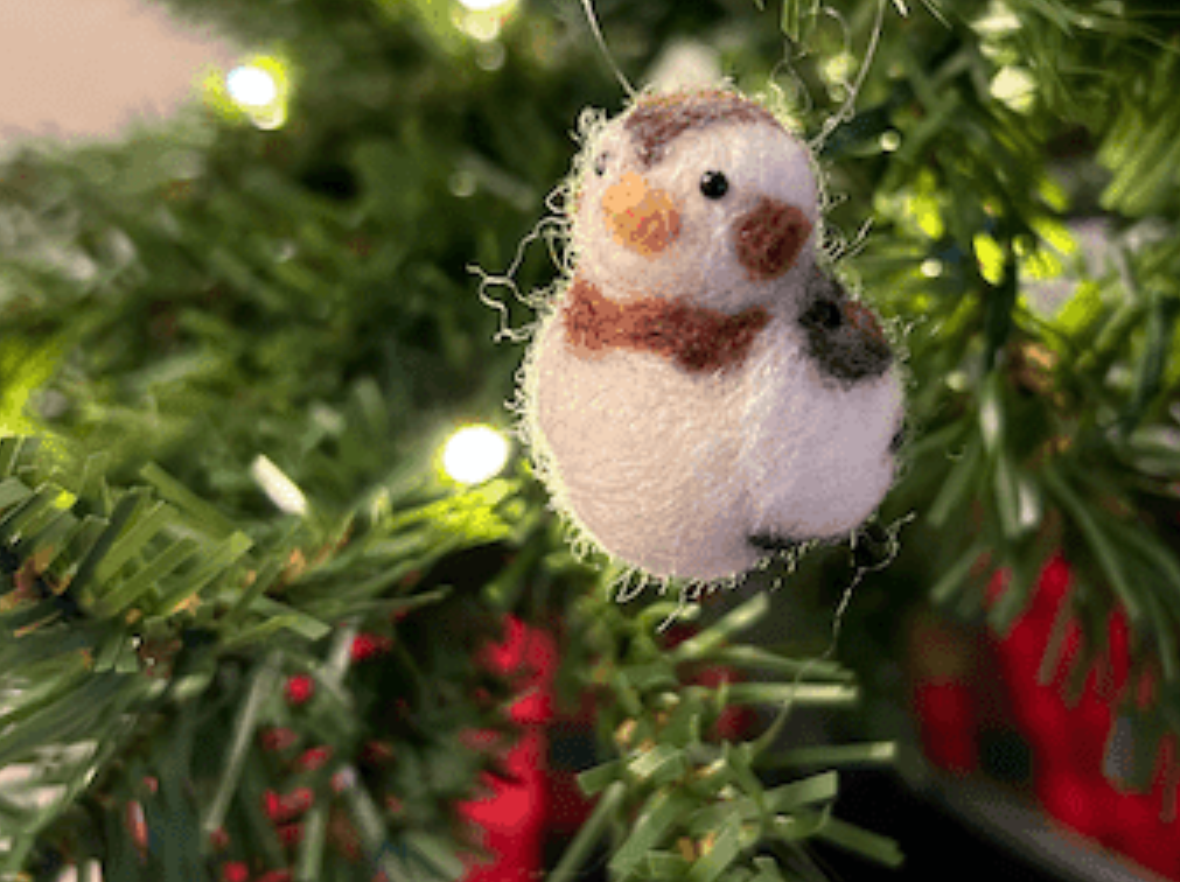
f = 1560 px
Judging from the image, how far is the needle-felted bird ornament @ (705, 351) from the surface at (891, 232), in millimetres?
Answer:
approx 62 millimetres
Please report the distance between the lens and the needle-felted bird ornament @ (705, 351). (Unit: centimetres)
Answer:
About 15.6 centimetres from the camera.
